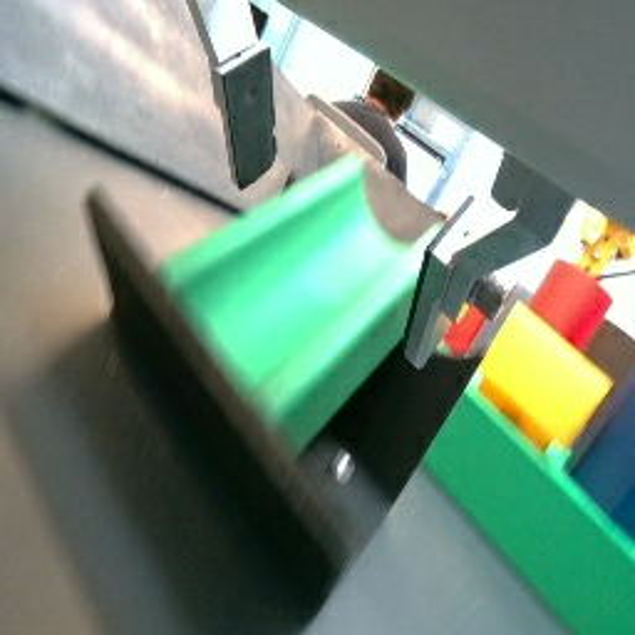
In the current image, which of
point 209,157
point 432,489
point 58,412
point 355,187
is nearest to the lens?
point 58,412

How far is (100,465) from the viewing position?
10.8 cm

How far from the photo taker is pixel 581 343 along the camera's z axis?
0.30m

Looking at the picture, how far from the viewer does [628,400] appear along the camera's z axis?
234mm

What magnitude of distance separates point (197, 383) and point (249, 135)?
77 mm

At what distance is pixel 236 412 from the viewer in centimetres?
9.9

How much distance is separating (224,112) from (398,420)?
121 millimetres

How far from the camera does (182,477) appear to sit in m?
0.12

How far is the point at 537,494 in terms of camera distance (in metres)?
0.23

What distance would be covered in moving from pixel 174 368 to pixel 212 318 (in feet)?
0.06

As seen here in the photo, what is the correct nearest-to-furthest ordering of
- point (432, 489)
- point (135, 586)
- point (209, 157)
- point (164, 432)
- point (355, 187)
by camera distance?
point (135, 586)
point (164, 432)
point (355, 187)
point (432, 489)
point (209, 157)

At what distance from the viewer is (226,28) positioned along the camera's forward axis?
0.13 metres

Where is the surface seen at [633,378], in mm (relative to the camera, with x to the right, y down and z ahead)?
(202, 29, 240)

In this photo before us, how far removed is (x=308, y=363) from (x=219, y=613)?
5.5 centimetres

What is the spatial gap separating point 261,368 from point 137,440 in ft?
0.14

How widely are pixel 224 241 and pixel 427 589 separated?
0.447 feet

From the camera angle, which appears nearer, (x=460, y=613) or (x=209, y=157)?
(x=460, y=613)

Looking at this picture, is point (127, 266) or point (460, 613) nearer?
point (127, 266)

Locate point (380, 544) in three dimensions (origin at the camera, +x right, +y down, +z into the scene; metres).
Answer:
(0.030, 0.073, 0.165)

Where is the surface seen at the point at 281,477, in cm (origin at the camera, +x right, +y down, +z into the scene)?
(-0.7, 2.9, 9.2)

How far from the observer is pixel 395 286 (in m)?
0.14

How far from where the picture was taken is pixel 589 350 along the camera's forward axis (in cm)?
37.2

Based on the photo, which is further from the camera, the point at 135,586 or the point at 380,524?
the point at 380,524
